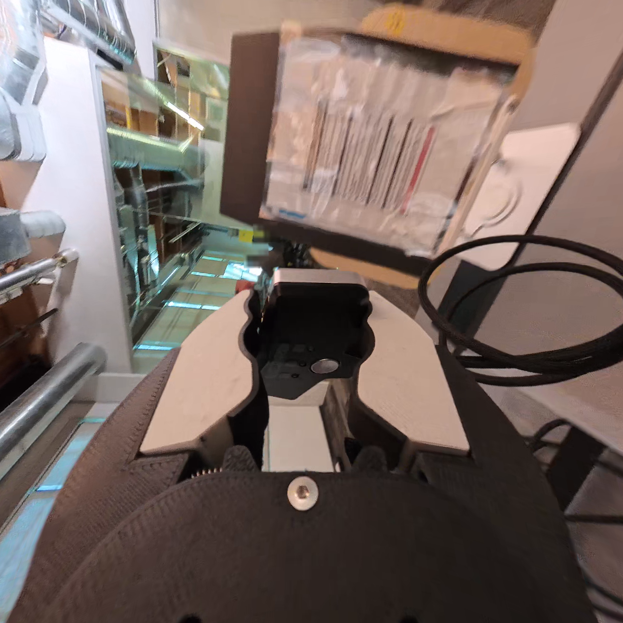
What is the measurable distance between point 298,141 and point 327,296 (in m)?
0.39

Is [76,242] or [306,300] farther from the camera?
[76,242]

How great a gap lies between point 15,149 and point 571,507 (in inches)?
122.17

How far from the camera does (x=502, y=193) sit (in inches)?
18.57

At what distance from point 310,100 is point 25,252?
8.432ft

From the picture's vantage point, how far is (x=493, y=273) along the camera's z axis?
48.4 cm

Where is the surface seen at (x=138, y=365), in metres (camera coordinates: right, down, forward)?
(-2.138, 0.673, 3.234)

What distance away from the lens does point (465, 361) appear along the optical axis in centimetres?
16.2

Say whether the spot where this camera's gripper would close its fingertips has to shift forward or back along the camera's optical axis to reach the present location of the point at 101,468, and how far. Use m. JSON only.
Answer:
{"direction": "back", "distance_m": 0.087}

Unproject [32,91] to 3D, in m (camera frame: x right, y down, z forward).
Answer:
(-1.928, -1.520, 1.807)

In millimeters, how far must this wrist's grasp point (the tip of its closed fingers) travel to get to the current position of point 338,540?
111

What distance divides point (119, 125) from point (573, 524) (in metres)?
4.54

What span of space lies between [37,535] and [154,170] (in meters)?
4.78

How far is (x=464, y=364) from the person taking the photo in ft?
0.54

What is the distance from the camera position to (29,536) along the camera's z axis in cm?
200.2

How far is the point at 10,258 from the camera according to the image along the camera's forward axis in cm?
178.1

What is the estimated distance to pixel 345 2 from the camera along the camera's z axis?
2.92m

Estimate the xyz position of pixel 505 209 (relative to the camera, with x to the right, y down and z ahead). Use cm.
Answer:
(34.5, -18.1, 46.5)

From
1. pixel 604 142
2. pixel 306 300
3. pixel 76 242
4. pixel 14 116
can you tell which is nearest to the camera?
pixel 306 300

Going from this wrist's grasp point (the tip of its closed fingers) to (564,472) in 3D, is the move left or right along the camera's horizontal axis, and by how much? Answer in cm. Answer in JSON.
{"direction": "right", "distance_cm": 30.7}

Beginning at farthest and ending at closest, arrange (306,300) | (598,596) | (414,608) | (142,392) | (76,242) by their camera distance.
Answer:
(76,242), (598,596), (306,300), (142,392), (414,608)

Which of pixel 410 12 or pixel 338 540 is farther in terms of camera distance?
pixel 410 12

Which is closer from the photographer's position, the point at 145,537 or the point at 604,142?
the point at 145,537

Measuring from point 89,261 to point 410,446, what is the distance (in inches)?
127.35

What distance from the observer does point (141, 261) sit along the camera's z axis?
384.5 cm

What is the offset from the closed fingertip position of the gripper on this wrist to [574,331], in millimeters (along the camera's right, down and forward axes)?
(357, 37, 211)

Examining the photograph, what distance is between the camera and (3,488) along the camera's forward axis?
7.144 feet
